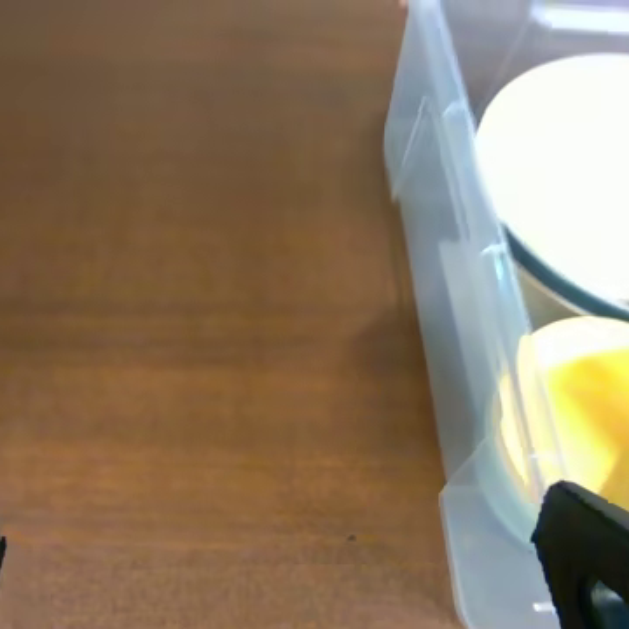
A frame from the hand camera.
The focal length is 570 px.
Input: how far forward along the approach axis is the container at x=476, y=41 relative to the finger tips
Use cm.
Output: around 35.7 centimeters
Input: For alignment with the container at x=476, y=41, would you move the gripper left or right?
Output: right
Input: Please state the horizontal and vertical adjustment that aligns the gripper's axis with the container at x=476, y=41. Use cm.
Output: right by 13.7 centimeters, then up by 7.2 centimeters
